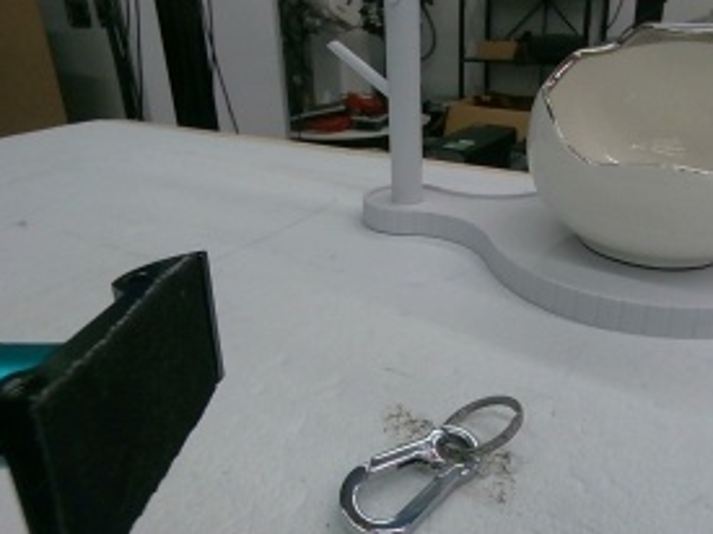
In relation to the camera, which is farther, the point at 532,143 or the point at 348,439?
the point at 532,143

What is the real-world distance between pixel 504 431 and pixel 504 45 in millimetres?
2638

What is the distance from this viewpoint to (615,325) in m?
0.237

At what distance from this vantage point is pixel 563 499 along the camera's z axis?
16.3 centimetres

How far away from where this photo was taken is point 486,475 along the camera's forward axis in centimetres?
17.4

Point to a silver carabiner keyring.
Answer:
[423, 467]

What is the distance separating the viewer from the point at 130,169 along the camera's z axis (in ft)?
1.684

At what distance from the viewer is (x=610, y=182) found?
0.755 ft

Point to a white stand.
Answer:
[400, 68]

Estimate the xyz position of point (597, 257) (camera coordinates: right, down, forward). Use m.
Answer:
(0.121, -0.004, 0.271)

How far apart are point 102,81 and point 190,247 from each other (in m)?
2.426

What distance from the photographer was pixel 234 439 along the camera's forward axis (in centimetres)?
20.0

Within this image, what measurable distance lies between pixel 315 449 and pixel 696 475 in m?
0.121

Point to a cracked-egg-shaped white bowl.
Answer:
(677,156)

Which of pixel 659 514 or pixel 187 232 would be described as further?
pixel 187 232

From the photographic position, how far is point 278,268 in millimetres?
318

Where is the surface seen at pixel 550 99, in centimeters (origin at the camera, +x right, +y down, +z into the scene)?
(10.0, -8.7, 27.9)

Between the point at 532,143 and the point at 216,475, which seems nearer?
the point at 216,475

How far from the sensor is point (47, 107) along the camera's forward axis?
7.308ft

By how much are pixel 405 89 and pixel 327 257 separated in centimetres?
11.2
